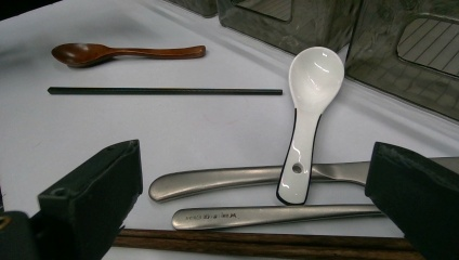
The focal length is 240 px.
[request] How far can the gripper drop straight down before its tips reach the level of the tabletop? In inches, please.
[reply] Approximately 1.8 in.
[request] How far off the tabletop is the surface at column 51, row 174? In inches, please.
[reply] Approximately 0.0 in.
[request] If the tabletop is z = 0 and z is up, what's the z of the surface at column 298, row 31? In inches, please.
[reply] Approximately 1.1 in.
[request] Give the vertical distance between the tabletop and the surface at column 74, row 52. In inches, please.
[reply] Approximately 0.7 in.
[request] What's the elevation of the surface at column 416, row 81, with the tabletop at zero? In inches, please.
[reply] Approximately 0.7 in.
